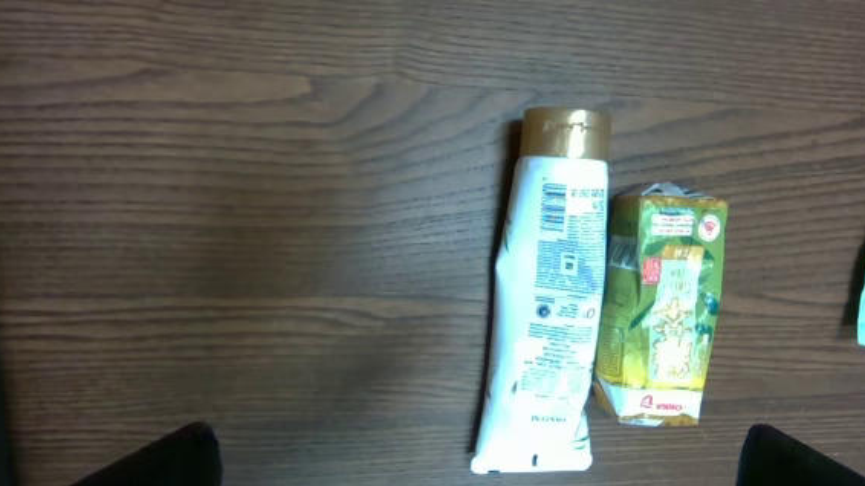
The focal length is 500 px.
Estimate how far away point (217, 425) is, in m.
0.278
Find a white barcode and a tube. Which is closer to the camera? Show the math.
White barcode: at (555, 190), depth ≈ 25.8 cm
Tube: at (532, 440), depth ≈ 28.6 cm
Compare the depths: 25.8 < 28.6
Answer: white barcode
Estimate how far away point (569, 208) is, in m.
0.259
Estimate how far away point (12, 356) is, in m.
0.259
